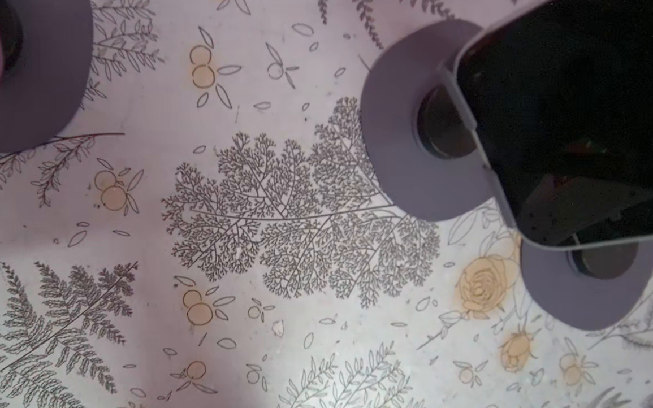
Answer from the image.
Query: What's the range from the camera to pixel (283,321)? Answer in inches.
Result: 6.8 in or so.
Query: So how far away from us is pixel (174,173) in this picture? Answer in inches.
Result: Close to 6.0 in.
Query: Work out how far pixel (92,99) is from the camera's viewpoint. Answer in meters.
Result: The depth is 0.140 m.
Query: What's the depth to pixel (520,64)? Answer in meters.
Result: The camera is 0.128 m from pixel (520,64).
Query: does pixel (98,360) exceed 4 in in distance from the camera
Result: Yes.
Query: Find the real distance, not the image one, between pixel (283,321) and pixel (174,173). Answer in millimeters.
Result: ~80 mm
